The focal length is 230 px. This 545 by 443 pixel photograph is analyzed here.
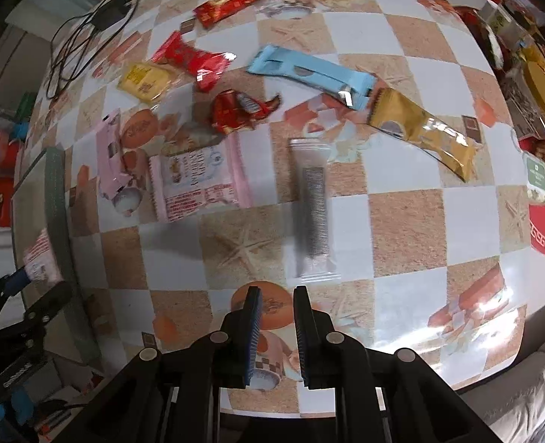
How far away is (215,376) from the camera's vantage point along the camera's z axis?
0.062 metres

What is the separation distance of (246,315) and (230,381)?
33 millimetres

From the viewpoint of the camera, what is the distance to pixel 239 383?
2.48 inches

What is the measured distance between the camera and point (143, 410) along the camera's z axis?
40 millimetres

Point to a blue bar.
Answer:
(311, 76)

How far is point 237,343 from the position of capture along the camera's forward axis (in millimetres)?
77

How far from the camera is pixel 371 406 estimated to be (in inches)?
1.63

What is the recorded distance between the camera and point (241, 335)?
0.266ft

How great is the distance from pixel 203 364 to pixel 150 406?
0.023m

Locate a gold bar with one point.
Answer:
(421, 135)

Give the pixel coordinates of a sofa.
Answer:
(519, 390)

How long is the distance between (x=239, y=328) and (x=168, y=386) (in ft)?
0.123

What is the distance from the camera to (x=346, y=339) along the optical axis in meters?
0.071

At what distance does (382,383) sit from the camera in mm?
59

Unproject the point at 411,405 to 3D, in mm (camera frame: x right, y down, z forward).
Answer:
(39, 50, 40)

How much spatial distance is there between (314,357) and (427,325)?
153 millimetres

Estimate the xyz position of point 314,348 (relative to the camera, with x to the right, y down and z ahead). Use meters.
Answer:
(0.015, 0.045, 0.073)
